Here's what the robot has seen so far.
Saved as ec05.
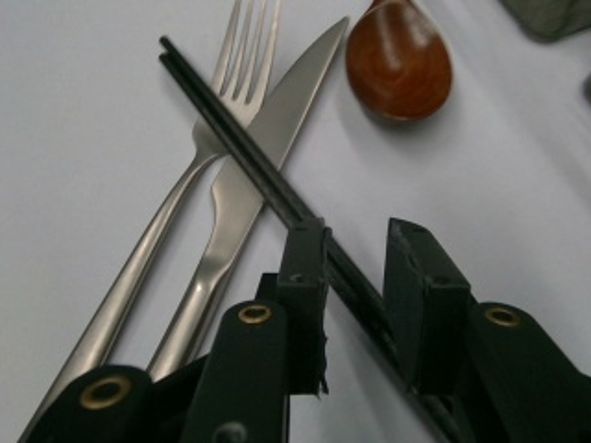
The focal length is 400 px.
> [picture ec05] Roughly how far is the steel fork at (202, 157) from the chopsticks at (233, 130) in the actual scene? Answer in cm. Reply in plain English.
About 1.6 cm apart.
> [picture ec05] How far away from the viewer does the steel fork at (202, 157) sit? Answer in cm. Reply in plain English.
Its depth is about 15.5 cm.
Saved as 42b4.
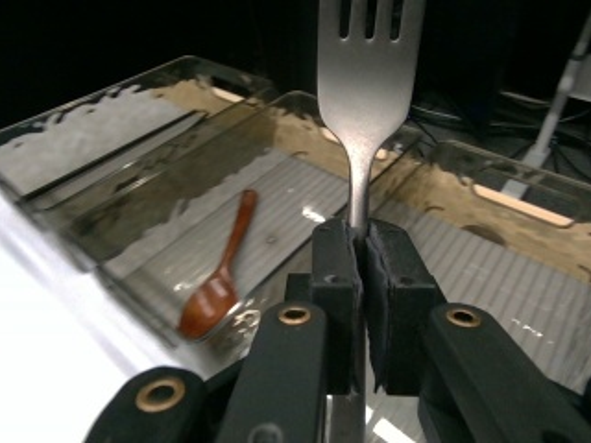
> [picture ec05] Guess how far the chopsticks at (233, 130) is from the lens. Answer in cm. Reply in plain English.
Approximately 15.3 cm.
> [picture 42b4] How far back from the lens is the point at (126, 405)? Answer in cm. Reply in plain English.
The point at (126, 405) sits about 5.5 cm away.
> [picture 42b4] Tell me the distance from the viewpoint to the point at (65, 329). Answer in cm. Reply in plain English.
32.2 cm.
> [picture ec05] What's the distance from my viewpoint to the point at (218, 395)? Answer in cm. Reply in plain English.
The depth is 5.2 cm.
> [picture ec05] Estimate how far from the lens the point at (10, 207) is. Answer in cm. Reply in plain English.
It's about 15.4 cm away.
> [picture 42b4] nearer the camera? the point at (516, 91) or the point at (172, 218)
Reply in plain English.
The point at (172, 218) is closest.
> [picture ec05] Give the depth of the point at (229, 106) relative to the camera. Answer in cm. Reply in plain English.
16.5 cm.
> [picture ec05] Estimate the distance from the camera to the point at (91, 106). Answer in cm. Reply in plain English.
17.1 cm, roughly.
